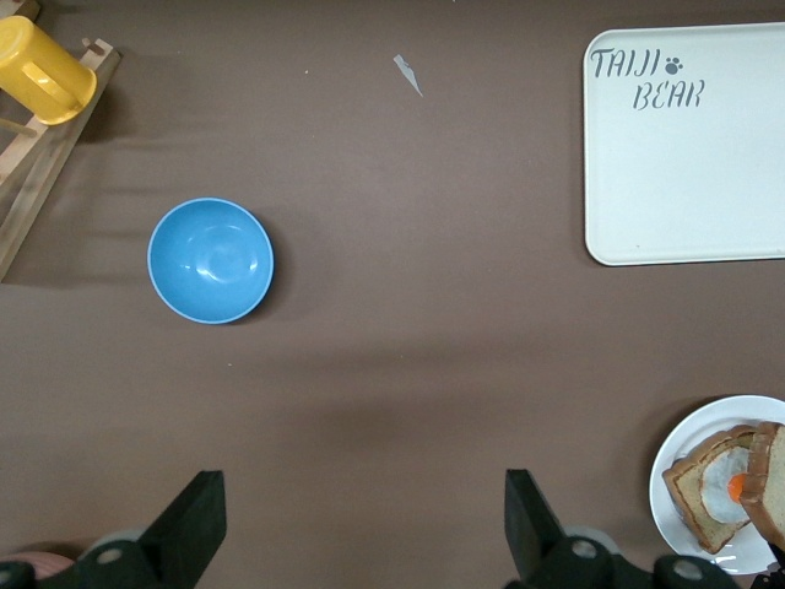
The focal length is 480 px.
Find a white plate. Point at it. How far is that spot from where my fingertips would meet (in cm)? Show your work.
Where the fingertips would meet: pixel (366, 479), depth ≈ 16.4 cm
White plate: pixel (685, 119), depth ≈ 54.6 cm
Ahead = object depth − fingertip depth = 54.6 − 16.4 = 38.2 cm
Right of the fingertips ≈ 34.5 cm
Down from the fingertips ≈ -27.1 cm
Straight-line distance = √(ahead² + right² + down²) = √(38.2² + 34.5² + (-27.1)²) = 58.2 cm
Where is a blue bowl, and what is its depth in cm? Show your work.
Location: (211, 250)
Opposite edges: (147, 260), (272, 260)
Size in the image = 272 − 147 = 125 px
Real size ≈ 13.0 cm
Depth = focal length × real size / size in the image = 480 × 13.0 / 125 = 49.9 cm
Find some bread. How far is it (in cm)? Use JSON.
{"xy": [682, 477], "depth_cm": 54.7}
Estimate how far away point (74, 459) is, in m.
0.57
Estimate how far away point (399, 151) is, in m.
0.55
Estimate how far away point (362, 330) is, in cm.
56.4
